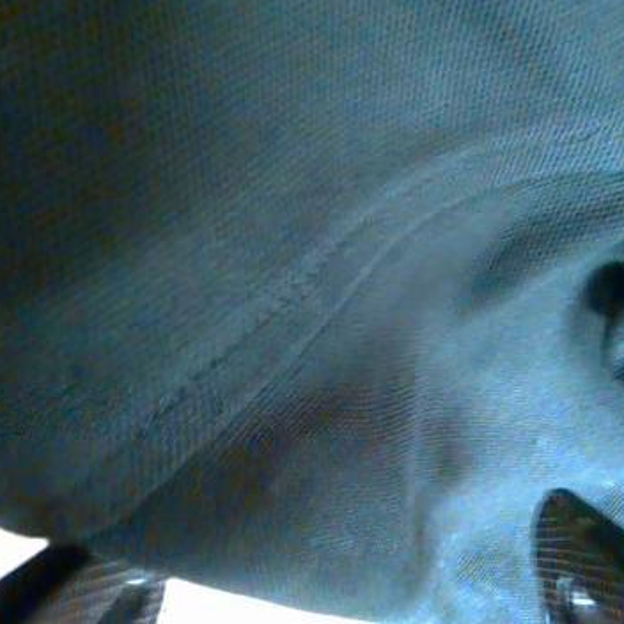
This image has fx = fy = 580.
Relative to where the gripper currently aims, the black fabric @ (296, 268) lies 0.9 centimeters to the left and 3.8 centimeters up.
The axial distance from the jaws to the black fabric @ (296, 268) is 1.3 centimeters.
